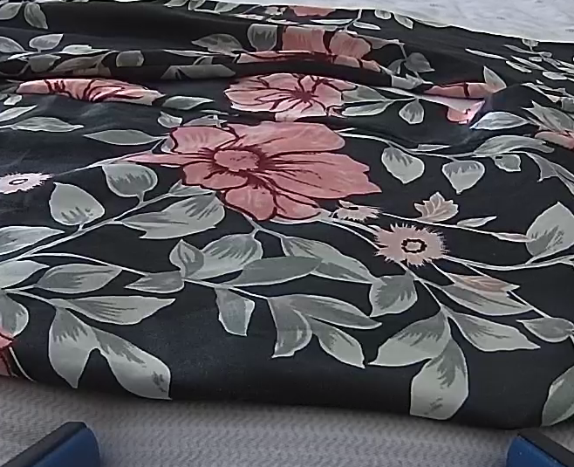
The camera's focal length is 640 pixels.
distance from the spot at pixel [194, 195] to the spot at pixel [240, 423] (inches): 4
depth at the spot at pixel [519, 401] (inches): 6
the spot at pixel [460, 62] observed depth (inches): 16
the spot at pixel [240, 423] vs the spot at pixel [194, 195] farther: spot at pixel [194, 195]
